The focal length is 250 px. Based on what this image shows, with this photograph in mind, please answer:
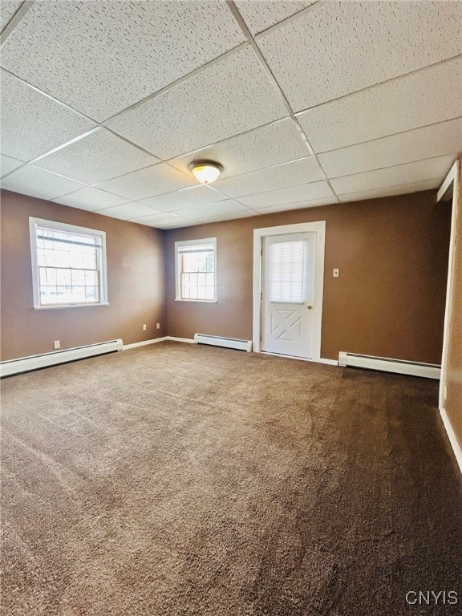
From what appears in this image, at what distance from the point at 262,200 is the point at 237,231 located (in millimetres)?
1081

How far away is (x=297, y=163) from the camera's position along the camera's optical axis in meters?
2.52

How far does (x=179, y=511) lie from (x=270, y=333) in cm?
338

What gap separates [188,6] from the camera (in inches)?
42.1

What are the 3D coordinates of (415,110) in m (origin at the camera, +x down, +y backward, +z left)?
(-1.34, -1.70, -1.25)

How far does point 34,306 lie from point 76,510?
319cm

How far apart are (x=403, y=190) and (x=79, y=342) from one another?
5.27 metres

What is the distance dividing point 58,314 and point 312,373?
3963mm

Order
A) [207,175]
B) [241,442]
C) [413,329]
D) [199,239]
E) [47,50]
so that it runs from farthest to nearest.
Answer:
[199,239]
[413,329]
[207,175]
[241,442]
[47,50]

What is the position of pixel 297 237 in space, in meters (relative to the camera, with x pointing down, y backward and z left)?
(-1.18, -4.17, -1.10)

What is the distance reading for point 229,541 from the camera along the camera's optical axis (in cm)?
124

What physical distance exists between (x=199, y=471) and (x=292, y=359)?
2830 millimetres

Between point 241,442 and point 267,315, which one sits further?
point 267,315

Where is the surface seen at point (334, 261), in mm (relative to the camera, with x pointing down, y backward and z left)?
(-724, -3881, -1603)

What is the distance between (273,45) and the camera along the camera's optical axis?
1251 mm

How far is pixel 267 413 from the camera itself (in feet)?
8.14

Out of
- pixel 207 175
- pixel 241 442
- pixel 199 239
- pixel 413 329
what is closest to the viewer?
pixel 241 442

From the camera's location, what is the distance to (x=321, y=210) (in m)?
3.94

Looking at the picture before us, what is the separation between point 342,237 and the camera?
3.80m

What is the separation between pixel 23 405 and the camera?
2.63m

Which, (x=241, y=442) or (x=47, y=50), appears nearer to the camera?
(x=47, y=50)

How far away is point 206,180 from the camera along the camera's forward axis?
2.60 m

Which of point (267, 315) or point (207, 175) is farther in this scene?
point (267, 315)
